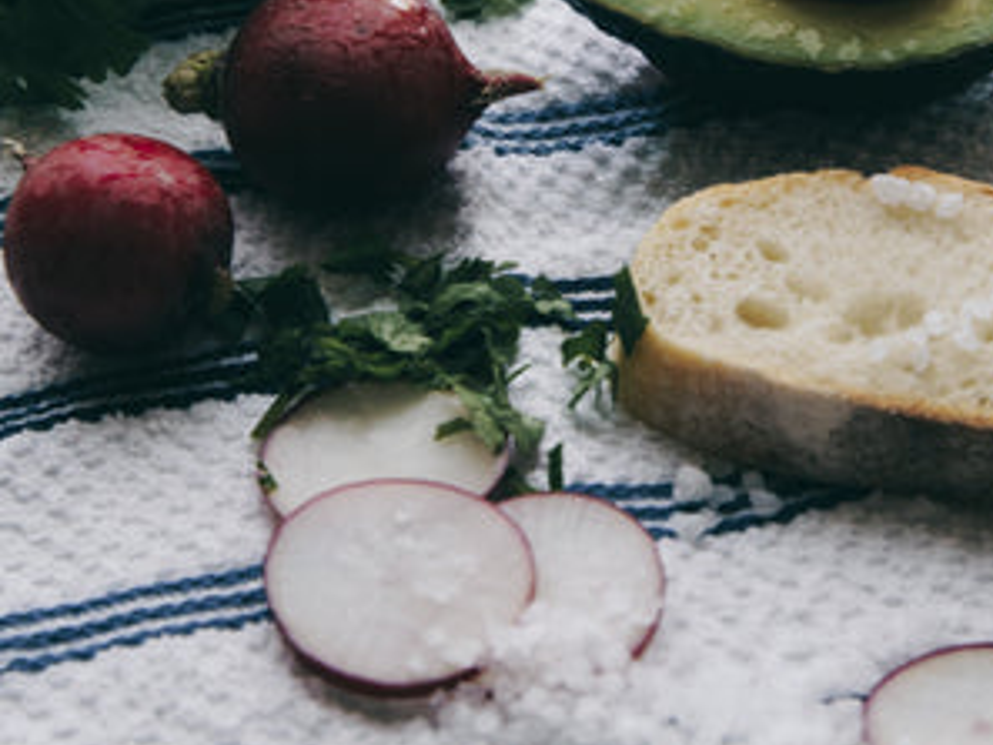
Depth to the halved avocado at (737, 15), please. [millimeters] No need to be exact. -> That's 585 millimeters.
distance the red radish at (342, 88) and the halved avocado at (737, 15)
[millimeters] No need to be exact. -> Straight line: 69 millimeters.
